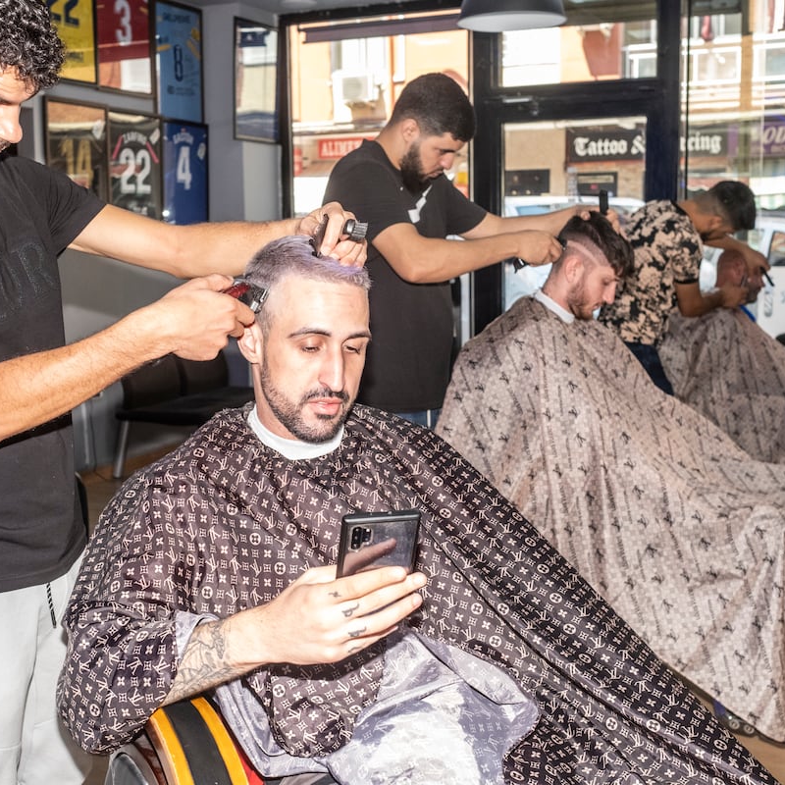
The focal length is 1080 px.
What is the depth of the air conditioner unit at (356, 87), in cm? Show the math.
Endpoints: (331, 85), (381, 85)
Physical size: about 30.3 cm
Size in pixels = 381 - 331 = 50 px
Distance = focal length * physical size / size in pixels = 1080 * 30.3 / 50 = 654.5 cm
